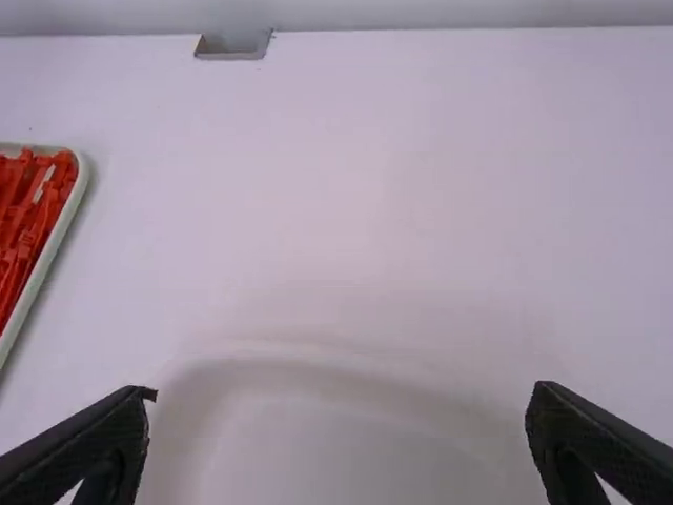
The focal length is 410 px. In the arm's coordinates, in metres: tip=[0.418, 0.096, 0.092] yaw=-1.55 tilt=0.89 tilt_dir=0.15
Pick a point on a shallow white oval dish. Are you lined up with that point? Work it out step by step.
Shallow white oval dish: pixel (11, 149)
Where the gripper would land if lowered straight down: (382, 428)
Offset right in the picture ≈ -0.285 m
Offset up in the picture ≈ 0.208 m
Picture right, in the arm's axes = (cos(yaw), sin(yaw)) = (cos(-1.55), sin(-1.55)) = (0.021, -1.000)
Picture up, in the arm's axes = (-sin(yaw), cos(yaw)) = (1.000, 0.021)
Move = offset right * picture right + offset up * picture up = -0.285 * (0.021, -1.000) + 0.208 * (1.000, 0.021) = (0.202, 0.289) m
New position = tip + move = (0.418, 0.096) + (0.202, 0.289) = (0.620, 0.385) m
Distance to move = sqrt(0.202^2 + 0.289^2) = 0.353 m
Lined up (within 0.02 m)? 0.353 >= 0.02, so no
